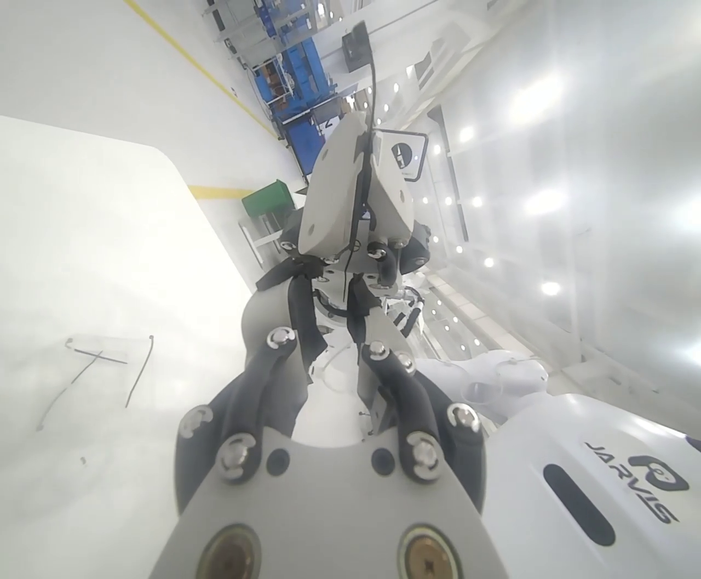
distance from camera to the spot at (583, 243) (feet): 12.0
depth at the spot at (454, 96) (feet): 16.9
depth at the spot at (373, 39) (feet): 15.7
